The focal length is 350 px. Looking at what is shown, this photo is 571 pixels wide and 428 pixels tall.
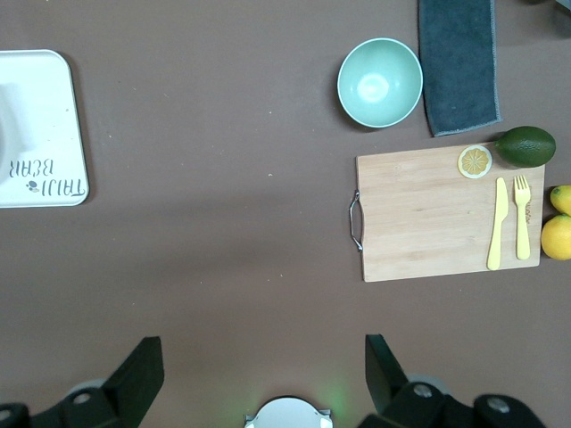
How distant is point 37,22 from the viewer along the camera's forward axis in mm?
573

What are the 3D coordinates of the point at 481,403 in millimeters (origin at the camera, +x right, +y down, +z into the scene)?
(55, 53, 97)

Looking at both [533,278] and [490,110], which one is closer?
[490,110]

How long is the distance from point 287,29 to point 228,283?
466 millimetres

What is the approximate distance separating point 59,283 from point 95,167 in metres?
0.251

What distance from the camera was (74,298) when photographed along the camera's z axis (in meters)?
0.682

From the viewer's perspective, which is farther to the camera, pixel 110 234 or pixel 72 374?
pixel 72 374

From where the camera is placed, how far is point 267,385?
722 mm

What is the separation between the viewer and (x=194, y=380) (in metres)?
0.722

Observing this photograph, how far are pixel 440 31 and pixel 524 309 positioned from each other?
1.789 ft

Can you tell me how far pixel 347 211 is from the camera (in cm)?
63.6

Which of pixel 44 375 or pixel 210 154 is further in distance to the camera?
pixel 44 375

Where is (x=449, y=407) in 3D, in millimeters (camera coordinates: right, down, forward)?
(47, 56, 100)

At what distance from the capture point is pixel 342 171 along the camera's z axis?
0.620 metres

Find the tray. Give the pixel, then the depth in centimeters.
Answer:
(45, 134), 61.0 centimeters

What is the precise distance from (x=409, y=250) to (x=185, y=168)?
438 millimetres

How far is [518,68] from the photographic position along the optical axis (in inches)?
22.74

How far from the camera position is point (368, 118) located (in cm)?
58.0
